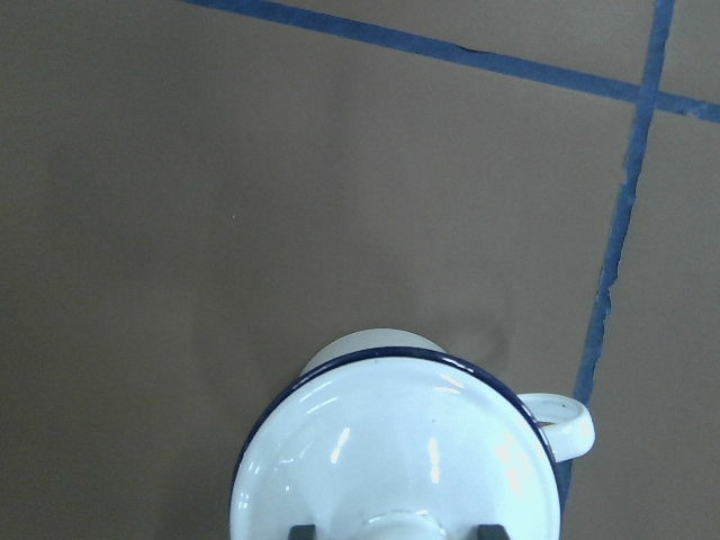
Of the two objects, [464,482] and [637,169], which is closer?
[464,482]

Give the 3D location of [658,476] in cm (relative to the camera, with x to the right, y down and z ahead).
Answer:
(15.9, 10.9, 27.7)

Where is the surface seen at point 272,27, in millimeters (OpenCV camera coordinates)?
(-45, -125, 267)

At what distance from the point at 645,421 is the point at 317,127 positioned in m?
0.23

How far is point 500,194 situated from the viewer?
271mm

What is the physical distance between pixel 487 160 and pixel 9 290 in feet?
0.83

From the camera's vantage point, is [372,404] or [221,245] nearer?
[372,404]

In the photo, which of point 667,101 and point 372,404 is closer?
point 372,404

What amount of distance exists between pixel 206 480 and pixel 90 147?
0.18 meters

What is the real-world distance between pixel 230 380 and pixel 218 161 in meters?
0.11

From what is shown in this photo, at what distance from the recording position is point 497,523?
16.0cm

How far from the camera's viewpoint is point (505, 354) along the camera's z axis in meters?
0.27

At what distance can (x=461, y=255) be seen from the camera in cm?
27.1

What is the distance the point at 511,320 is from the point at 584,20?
160 mm

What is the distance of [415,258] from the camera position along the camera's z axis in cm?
27.1

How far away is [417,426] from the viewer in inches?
6.45

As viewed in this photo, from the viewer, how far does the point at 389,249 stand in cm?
27.0

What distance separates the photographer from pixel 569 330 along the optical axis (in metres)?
0.27

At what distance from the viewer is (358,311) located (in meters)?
0.27

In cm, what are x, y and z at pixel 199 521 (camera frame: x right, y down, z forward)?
(-8.3, 12.9, 27.1)

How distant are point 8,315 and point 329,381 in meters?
0.20
